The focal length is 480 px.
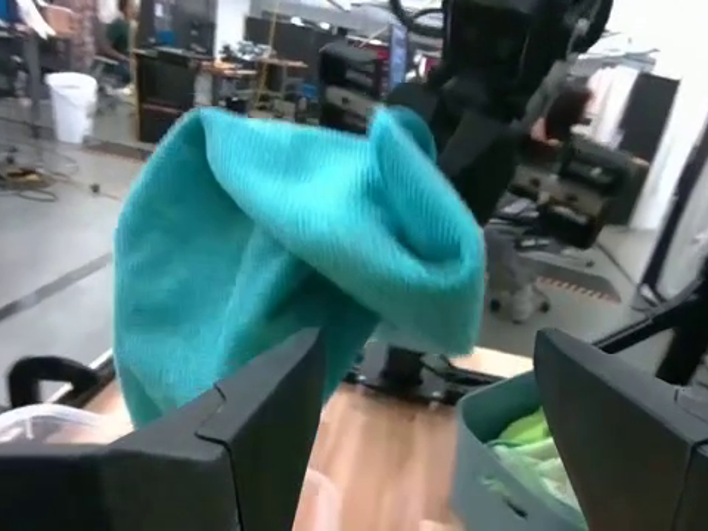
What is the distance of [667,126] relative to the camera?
145.19 inches

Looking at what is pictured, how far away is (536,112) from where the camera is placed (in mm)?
251

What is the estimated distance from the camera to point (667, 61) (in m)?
3.919

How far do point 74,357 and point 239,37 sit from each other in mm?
4083

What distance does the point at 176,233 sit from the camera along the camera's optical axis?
0.630 ft

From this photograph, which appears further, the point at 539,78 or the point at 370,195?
the point at 539,78

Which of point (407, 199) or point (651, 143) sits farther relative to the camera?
point (651, 143)

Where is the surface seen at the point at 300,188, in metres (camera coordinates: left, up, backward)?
(0.017, 0.025, -0.158)

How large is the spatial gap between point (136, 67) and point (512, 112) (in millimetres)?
5517

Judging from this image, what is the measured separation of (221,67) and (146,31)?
0.747 m

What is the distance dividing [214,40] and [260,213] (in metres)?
5.570

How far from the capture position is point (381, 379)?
681 mm

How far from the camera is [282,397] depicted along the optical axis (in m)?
0.076

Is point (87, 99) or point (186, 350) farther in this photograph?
point (87, 99)

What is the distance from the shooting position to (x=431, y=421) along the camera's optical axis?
64.3cm

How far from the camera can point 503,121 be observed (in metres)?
0.242

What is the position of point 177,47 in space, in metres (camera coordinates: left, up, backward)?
(1.776, 2.208, -4.997)
